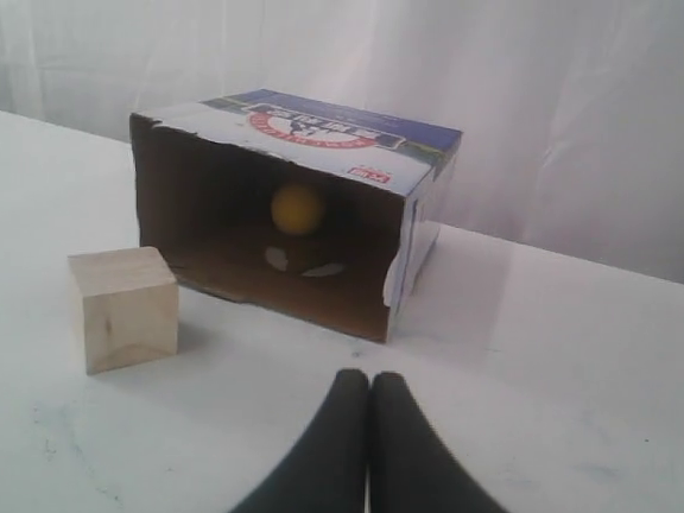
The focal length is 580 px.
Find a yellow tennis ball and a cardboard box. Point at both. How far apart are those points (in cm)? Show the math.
Yellow tennis ball: pixel (298, 207), depth ≈ 61.8 cm
Cardboard box: pixel (211, 159), depth ≈ 56.6 cm
Gap across the image ≈ 8.7 cm
Depth gap = 61.8 − 56.6 = 5.2 cm
Straight-line distance = √(gap across the image² + depth gap²) = √(8.7² + 5.2²) = 10.1 cm
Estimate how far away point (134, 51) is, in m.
0.837
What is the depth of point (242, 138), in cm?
47.0
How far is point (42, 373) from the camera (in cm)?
39.3
